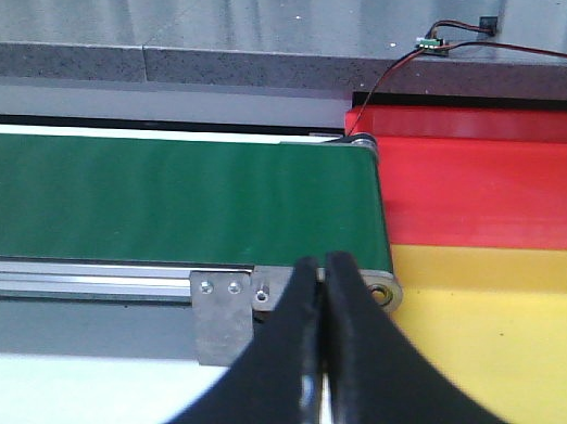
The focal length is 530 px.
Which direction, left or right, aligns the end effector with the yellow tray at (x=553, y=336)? Right
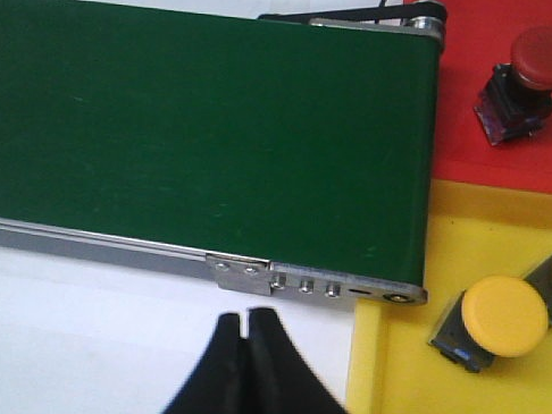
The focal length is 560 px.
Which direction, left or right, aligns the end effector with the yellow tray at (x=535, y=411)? Right
